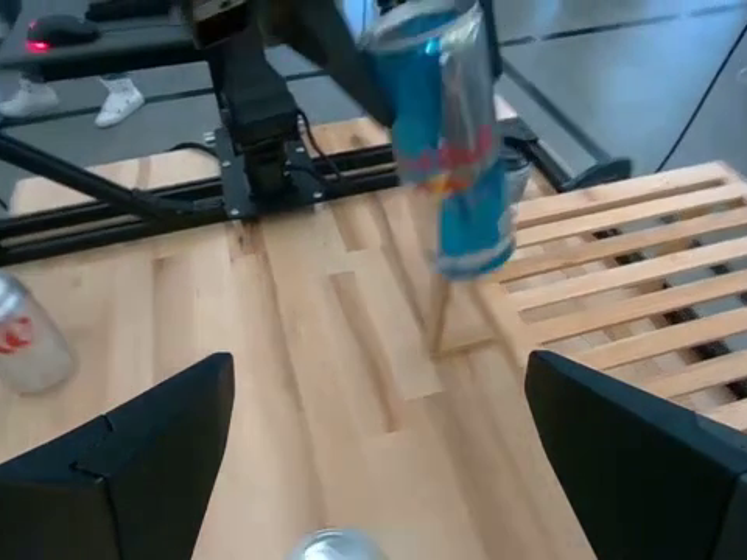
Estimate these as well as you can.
<question>The blue canned beverage @ (455, 143) is on the left or the right of the end effector?</question>
<answer>right</answer>
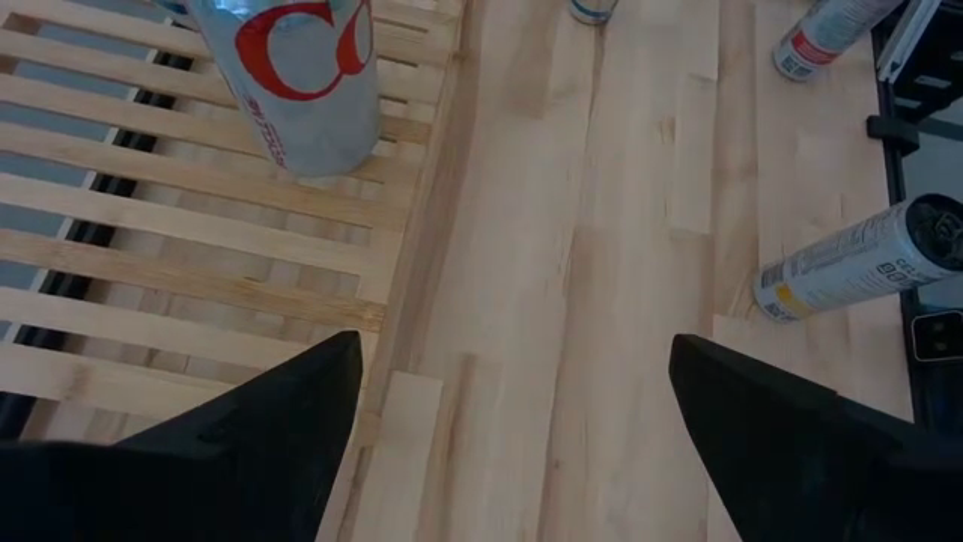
<question>The rack @ (339, 309) is on the left or the right of the end effector?</question>
<answer>left</answer>
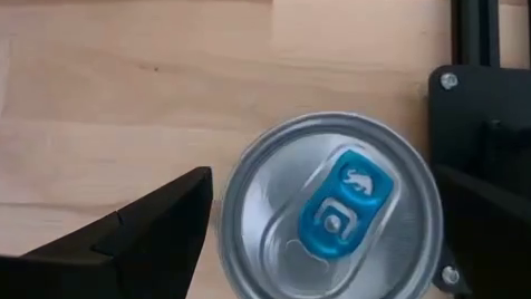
<question>The black plate @ (517, 137) is on the left or the right of the end effector?</question>
<answer>right</answer>
